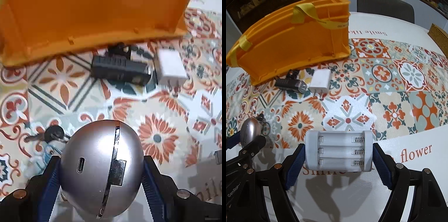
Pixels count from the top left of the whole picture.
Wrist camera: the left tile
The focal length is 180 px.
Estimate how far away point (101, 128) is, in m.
0.11
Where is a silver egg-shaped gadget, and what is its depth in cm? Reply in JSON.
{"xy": [101, 168], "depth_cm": 9.5}
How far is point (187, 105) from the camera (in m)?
0.22
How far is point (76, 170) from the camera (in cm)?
9.7
